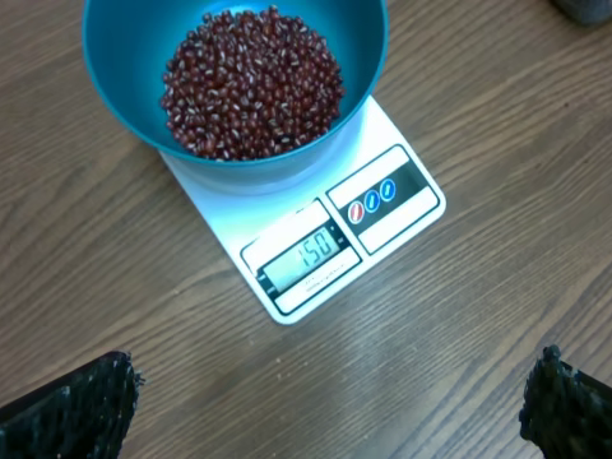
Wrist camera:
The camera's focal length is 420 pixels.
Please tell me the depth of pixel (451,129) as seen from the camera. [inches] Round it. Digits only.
13
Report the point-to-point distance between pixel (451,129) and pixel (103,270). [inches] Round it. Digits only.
11
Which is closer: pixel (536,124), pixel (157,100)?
pixel (157,100)
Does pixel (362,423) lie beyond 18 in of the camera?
Nope.
